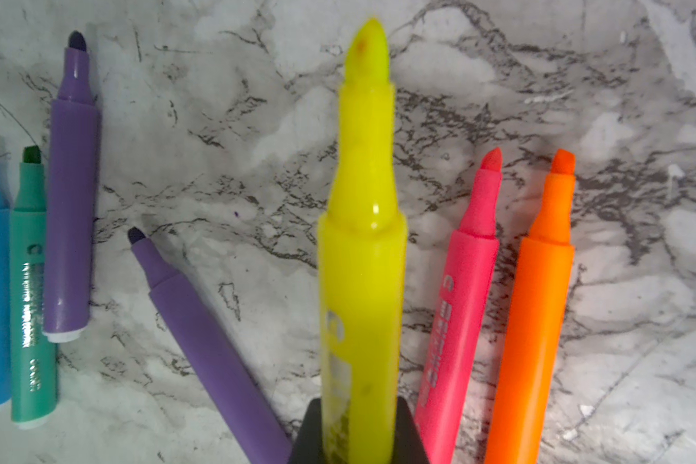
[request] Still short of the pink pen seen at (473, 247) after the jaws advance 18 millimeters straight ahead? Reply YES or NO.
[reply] YES
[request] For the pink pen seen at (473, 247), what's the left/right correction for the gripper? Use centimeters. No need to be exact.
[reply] Right: 4 centimeters
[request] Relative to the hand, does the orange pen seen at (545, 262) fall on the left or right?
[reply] Right
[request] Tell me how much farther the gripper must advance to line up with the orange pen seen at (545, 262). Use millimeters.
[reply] 24 millimeters
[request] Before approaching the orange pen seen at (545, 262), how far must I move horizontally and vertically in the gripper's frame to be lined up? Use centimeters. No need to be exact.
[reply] Right: 6 centimeters / up: 3 centimeters
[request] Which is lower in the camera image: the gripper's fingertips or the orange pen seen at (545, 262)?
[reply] The gripper's fingertips
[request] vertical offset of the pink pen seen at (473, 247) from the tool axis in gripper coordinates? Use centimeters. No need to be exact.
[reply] Up: 3 centimeters
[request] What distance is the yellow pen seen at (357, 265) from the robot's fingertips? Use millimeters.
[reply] 59 millimeters
